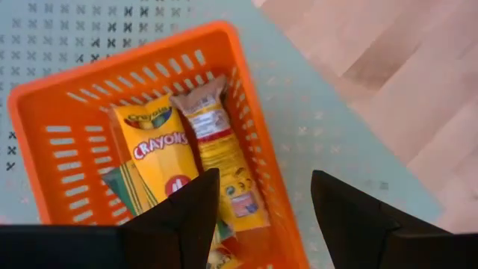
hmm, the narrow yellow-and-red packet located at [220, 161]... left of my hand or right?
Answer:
left
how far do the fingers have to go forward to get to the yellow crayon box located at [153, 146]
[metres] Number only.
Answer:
0.024
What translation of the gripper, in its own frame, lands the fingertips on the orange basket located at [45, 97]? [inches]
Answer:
4.1 to the left / 1.3 up / 0.7 forward
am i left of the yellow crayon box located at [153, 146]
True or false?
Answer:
False
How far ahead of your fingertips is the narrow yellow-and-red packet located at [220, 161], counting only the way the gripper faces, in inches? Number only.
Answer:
1.0
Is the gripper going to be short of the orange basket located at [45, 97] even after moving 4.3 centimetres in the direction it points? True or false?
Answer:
False
